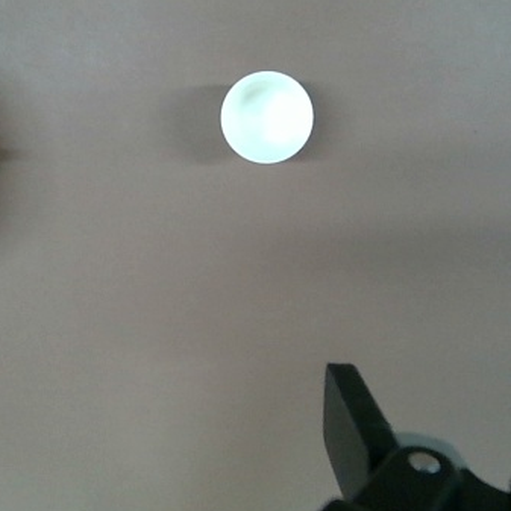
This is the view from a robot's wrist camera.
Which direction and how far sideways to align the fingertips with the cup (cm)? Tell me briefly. My estimate is 8 cm right.
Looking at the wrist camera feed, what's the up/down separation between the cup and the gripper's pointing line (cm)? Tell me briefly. Approximately 9 cm up.
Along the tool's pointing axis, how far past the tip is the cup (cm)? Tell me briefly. 37 cm along the approach axis.
